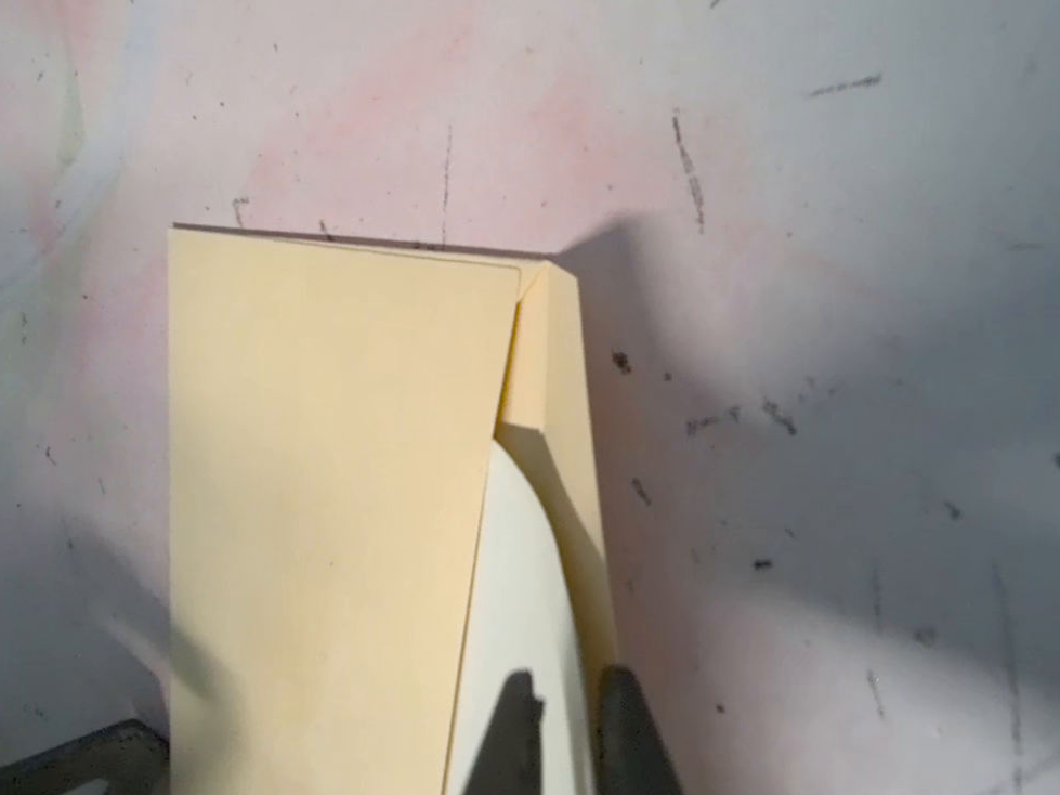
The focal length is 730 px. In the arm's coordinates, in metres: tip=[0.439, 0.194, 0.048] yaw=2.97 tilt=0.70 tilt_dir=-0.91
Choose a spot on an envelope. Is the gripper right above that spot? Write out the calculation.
Envelope: at (357, 365)
Spot straight below the gripper: (652, 613)
Gap right in the image ≈ -0.065 m
Gap up in the image ≈ 0.034 m
Image right, in the arm's axes = (cos(yaw), sin(yaw)) = (cos(2.97), sin(2.97)) = (-0.985, 0.171)
Image up, in the arm's axes = (-sin(yaw), cos(yaw)) = (-0.171, -0.985)
Move = gap right × image right + gap up × image up = -0.065 × (-0.985, 0.171) + 0.034 × (-0.171, -0.985) = (0.058, -0.045) m
Goal = tip + move = (0.439, 0.194) + (0.058, -0.045) = (0.497, 0.149) m
Distance to move = √(0.058² + (-0.045)²) = 0.073 m
Lined up (within 0.02 m)? 0.073 ≥ 0.02, so no
